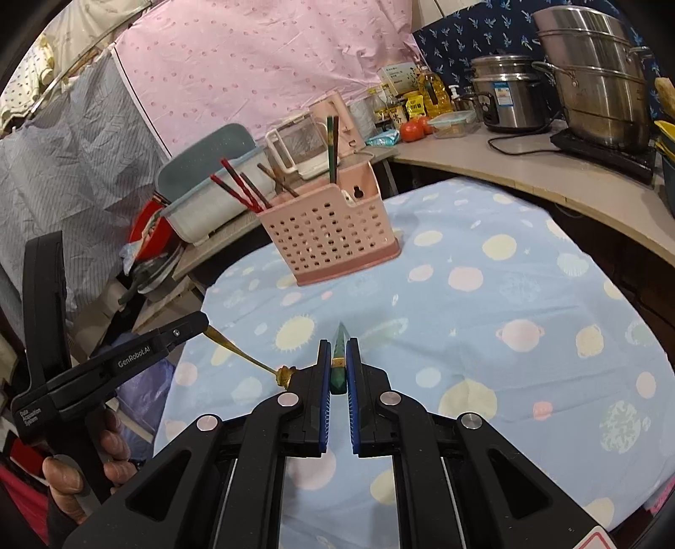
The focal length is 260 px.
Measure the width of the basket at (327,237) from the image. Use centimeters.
About 18.1 centimeters across.
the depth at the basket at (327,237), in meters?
Looks like 0.394 meters.
